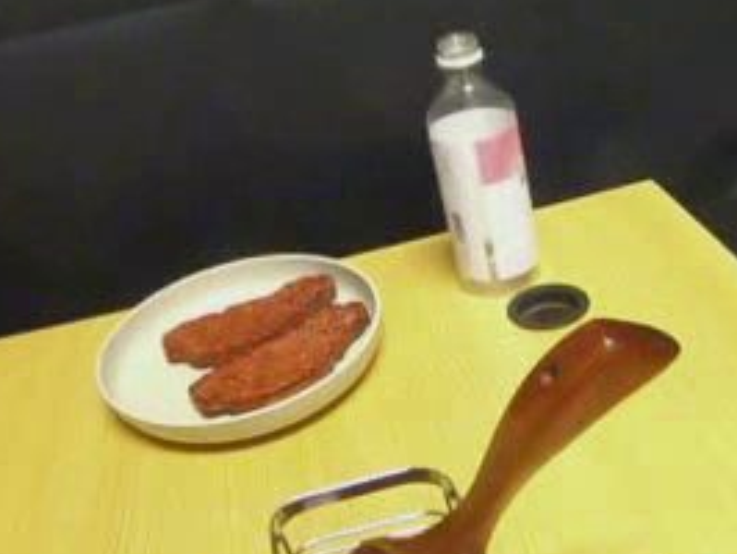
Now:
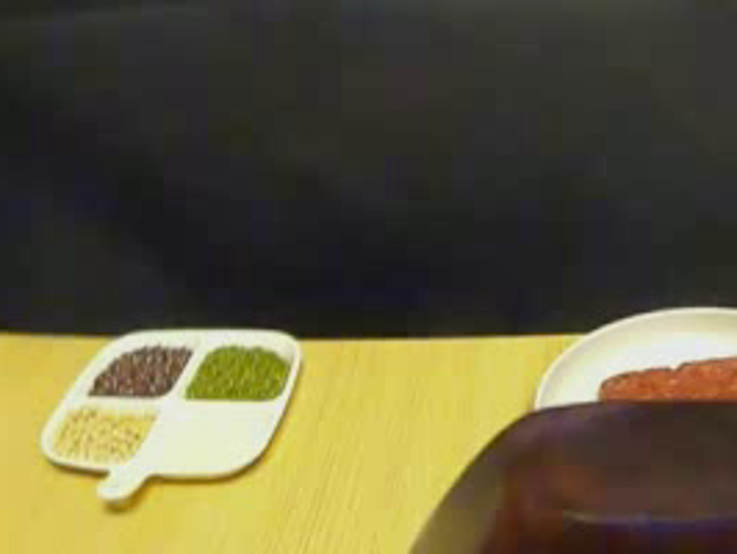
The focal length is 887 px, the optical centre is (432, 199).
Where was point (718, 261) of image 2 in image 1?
[294, 221]
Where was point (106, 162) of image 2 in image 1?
out of view
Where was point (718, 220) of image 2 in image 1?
[284, 188]
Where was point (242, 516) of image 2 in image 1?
out of view
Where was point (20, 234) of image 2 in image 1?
out of view
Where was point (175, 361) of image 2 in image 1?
out of view
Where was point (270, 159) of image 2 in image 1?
out of view
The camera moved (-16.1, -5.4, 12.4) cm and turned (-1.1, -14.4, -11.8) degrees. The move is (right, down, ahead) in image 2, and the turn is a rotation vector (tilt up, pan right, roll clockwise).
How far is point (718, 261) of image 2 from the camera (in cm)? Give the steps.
In image 1: (294, 221)
Lens distortion: too large to triangulate
Estimated depth ≈ 72.4 cm
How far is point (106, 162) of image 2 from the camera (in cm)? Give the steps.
In image 1: out of view, so can't triangulate
Estimated depth ≈ 70.1 cm
